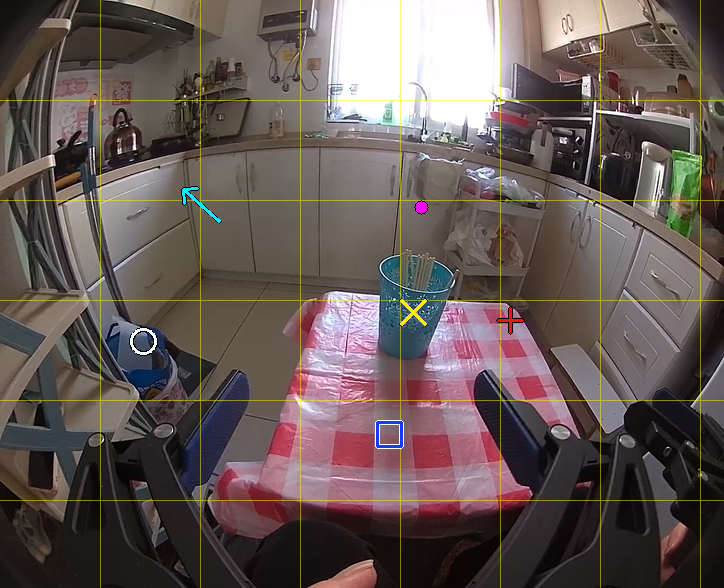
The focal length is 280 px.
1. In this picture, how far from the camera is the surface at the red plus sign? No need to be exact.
Depth: 613 mm.
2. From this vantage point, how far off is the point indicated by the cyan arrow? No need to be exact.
That's 1193 mm.
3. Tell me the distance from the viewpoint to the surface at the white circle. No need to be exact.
It's roughly 560 mm from the lens.
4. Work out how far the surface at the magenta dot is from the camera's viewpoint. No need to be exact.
It's about 1232 mm away.
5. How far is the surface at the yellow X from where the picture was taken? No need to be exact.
Close to 439 mm.
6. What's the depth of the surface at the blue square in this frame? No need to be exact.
The camera is 364 mm from the surface at the blue square.
